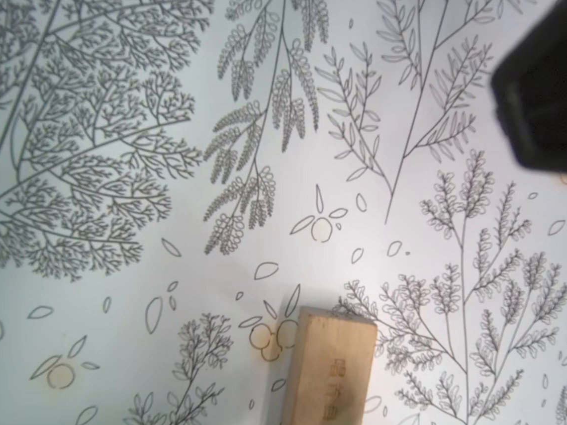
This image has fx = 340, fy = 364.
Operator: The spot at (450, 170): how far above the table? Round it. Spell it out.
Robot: Zero centimetres.
